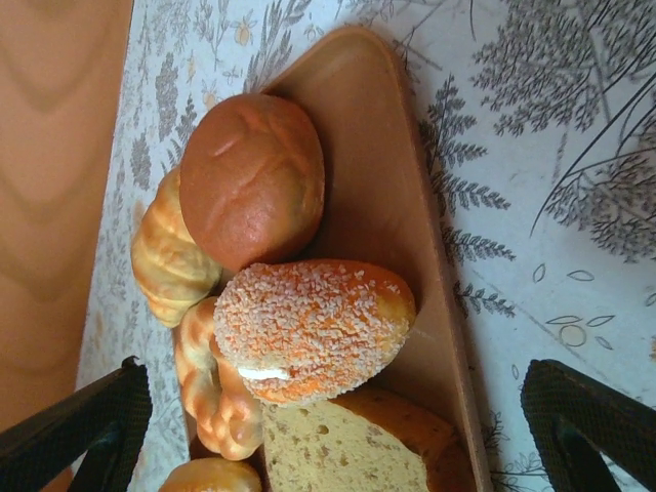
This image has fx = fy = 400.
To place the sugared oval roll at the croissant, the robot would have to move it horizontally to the left in the image.
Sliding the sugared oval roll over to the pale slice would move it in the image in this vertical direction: down.
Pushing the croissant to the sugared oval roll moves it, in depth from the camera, closer
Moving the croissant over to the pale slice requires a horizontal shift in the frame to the right.
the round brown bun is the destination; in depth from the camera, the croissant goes closer
